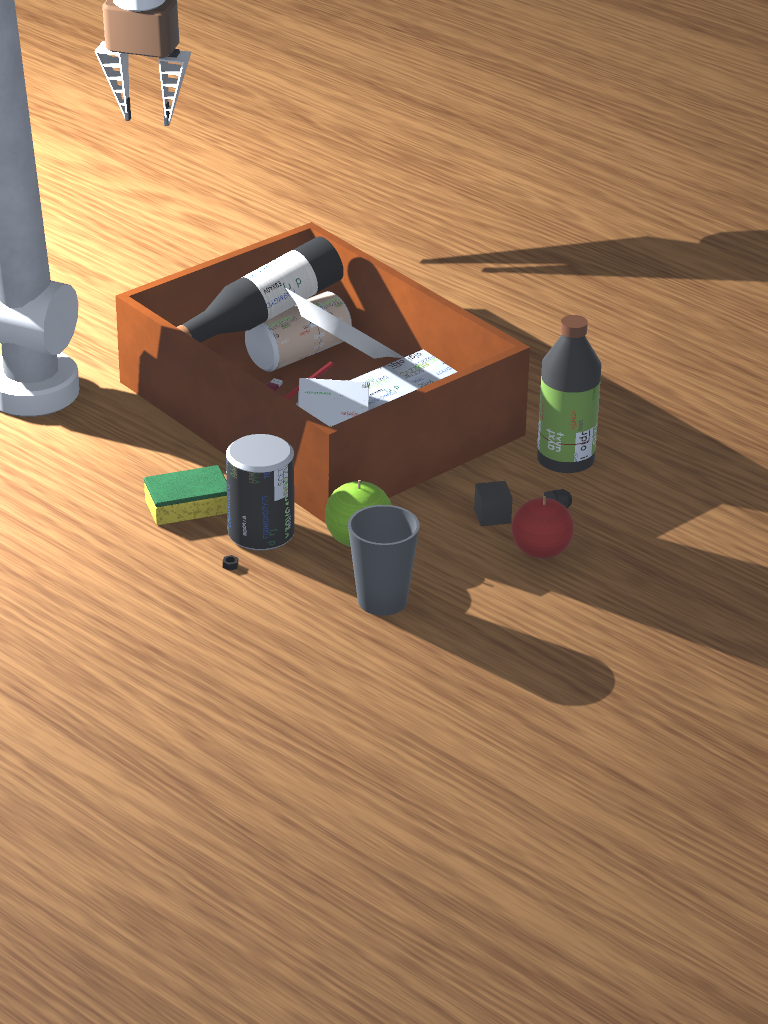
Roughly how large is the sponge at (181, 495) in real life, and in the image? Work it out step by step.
Actual size ~ 9.0 cm
Edges: (146, 502), (226, 488)
Size in pixels = sqrt((226 - 146)**2 + (502 - 488)**2) = 81 px
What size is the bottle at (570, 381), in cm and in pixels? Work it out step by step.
Actual size ~ 18.8 cm
Edges: (565, 472), (574, 315)
Size in pixels = sqrt((574 - 565)**2 + (472 - 315)**2) = 157 px
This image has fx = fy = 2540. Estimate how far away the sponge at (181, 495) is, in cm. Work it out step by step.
Depth = focal length * actual size / size in pixels = 2540 * 9.0 / 81 = 282.2 cm
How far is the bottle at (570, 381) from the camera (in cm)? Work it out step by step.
Depth = focal length * actual size / size in pixels = 2540 * 18.8 / 157 = 304.2 cm
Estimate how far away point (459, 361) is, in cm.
302.1
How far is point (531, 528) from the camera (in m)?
2.744
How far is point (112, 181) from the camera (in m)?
3.527
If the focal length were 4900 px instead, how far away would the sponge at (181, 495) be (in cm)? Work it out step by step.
Depth = focal length * actual size / size in pixels = 4900 * 9.0 / 81 = 544.4 cm
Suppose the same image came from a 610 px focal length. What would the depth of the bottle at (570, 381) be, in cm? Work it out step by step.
Depth = focal length * actual size / size in pixels = 610 * 18.8 / 157 = 73.0 cm
